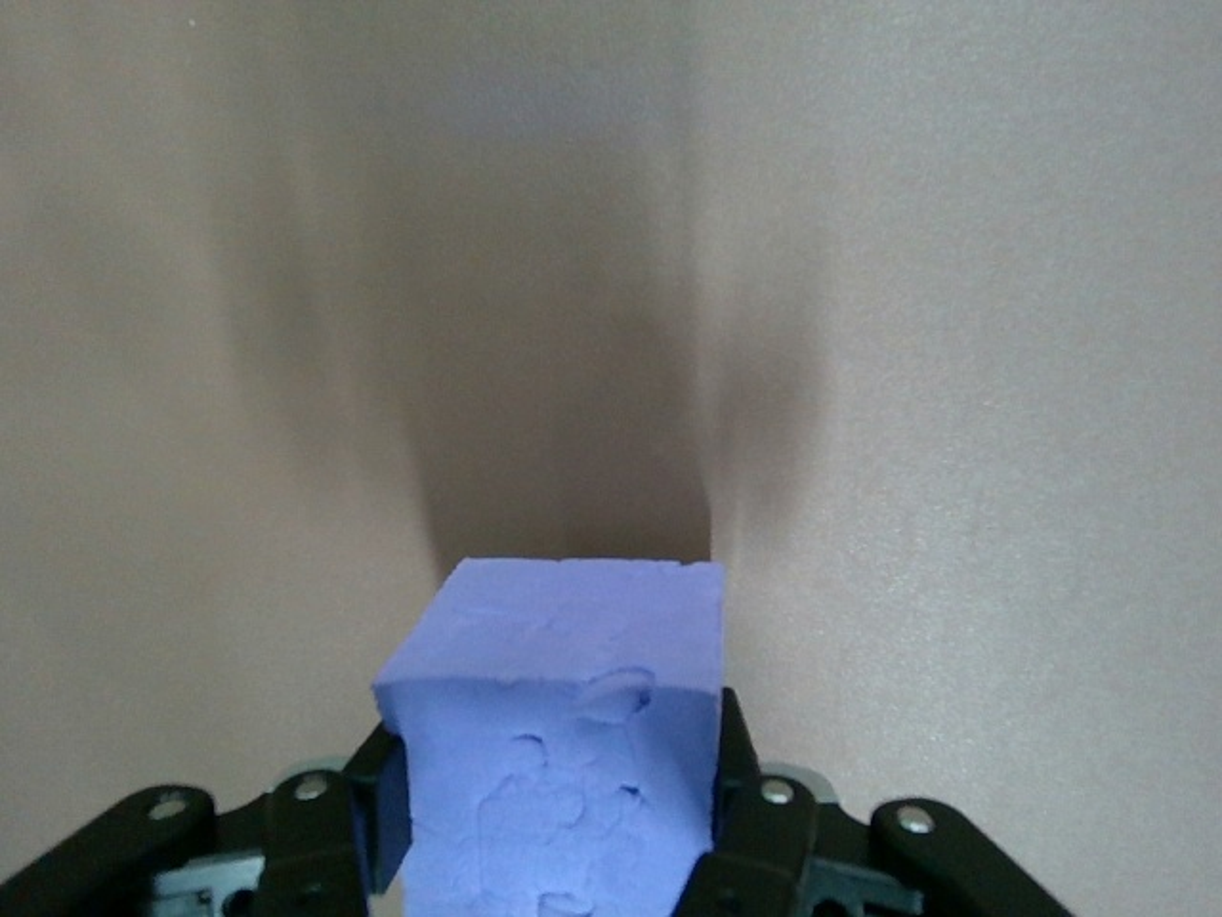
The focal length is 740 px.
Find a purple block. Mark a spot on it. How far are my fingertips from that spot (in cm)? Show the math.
Where the fingertips would meet: pixel (570, 746), depth ≈ 16.4 cm
Purple block: pixel (548, 696), depth ≈ 12.3 cm
Forward = object depth − fingertip depth = 12.3 − 16.4 = -4.1 cm
Right of the fingertips ≈ -0.1 cm
Down from the fingertips ≈ -2.4 cm
Total distance = √(forward² + right² + down²) = √((-4.1)² + (-0.1)² + (-2.4)²) = 4.8 cm
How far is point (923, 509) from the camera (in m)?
0.173
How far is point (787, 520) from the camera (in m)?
0.179
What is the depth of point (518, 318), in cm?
17.8
